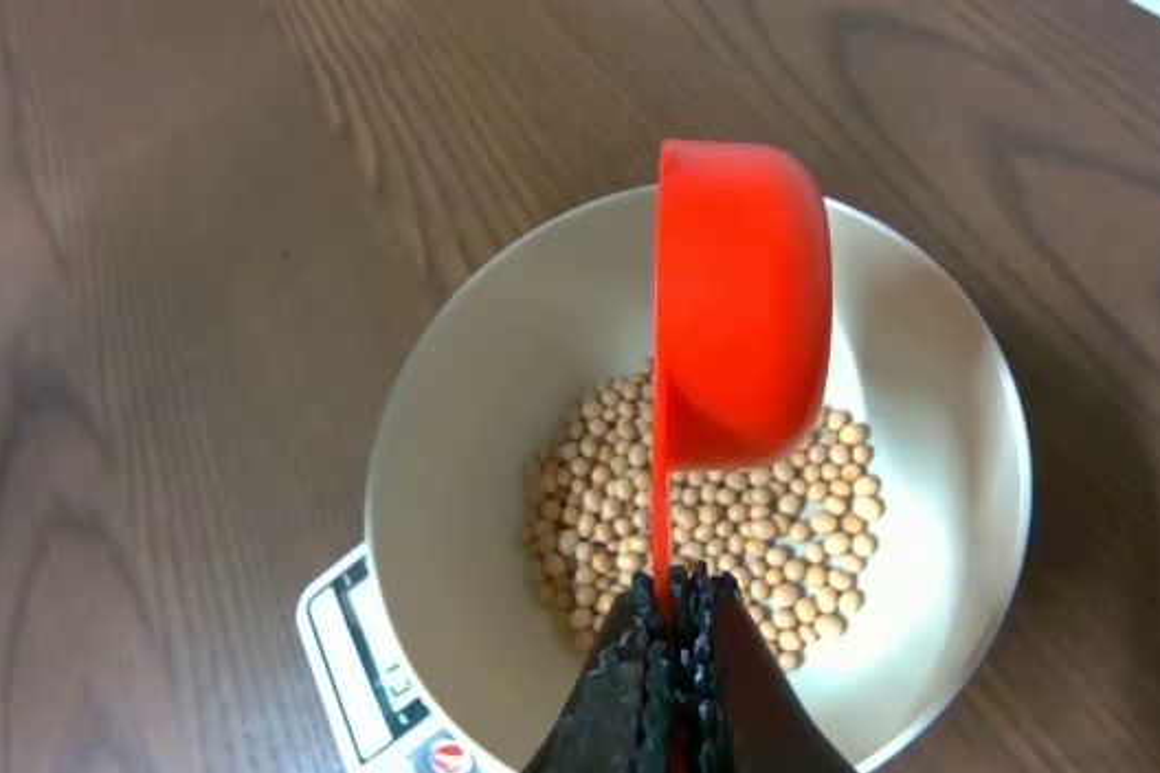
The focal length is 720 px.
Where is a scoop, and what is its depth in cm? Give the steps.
Location: (743, 229)
Edge pixels: (655, 380), (822, 383)
Size in pixels = sqrt((822 - 655)^2 + (383 - 380)^2) = 167 px
True size: about 2.6 cm
Distance = focal length * true size / size in pixels = 720 * 2.6 / 167 = 11.2 cm
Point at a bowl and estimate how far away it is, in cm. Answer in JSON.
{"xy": [543, 328], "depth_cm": 23.7}
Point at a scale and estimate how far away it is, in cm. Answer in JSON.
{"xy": [403, 749], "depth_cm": 24.6}
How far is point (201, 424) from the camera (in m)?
0.348
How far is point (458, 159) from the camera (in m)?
0.386
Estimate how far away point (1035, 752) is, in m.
0.220
